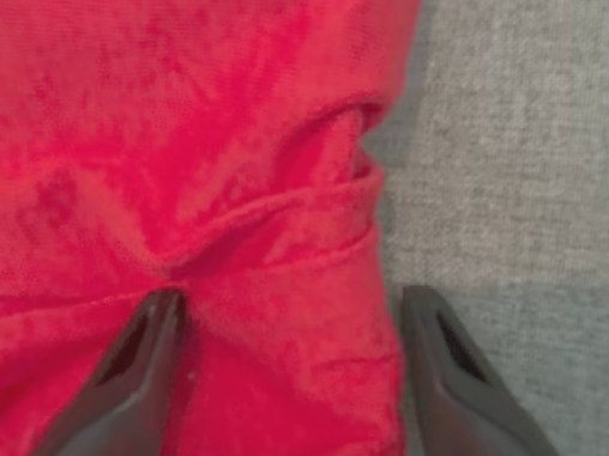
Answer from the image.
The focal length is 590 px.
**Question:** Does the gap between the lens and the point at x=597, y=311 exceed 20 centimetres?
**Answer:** No

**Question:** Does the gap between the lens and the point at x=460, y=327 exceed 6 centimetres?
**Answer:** Yes

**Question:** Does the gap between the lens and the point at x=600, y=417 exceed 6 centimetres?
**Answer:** Yes

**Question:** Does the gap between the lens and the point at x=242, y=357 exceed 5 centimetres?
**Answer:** Yes

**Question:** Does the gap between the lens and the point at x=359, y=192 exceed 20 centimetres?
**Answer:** No

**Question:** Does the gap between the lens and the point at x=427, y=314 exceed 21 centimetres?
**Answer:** No

